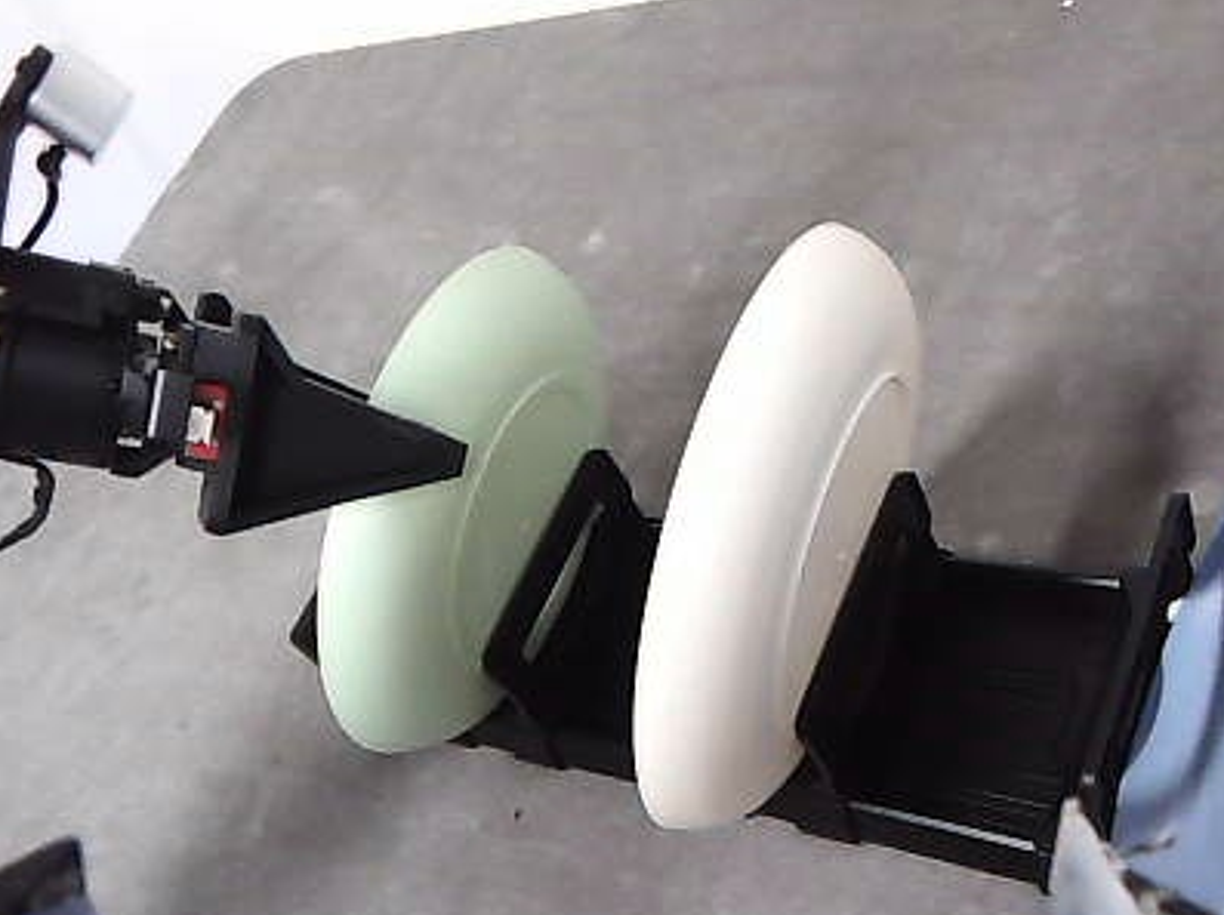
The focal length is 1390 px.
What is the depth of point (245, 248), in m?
0.950
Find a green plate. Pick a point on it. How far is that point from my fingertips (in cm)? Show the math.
Where the fingertips would meet: pixel (587, 879), depth ≈ 13.4 cm
Green plate: pixel (491, 361), depth ≈ 46.4 cm
Forward = object depth - fingertip depth = 46.4 - 13.4 = 33.0 cm
Right of the fingertips ≈ -3.2 cm
Down from the fingertips ≈ -11.0 cm
Distance = √(forward² + right² + down²) = √(33.0² + (-3.2)² + (-11.0)²) = 34.9 cm
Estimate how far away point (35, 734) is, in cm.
75.4
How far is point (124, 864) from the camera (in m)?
0.667
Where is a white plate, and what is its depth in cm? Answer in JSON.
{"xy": [800, 445], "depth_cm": 36.7}
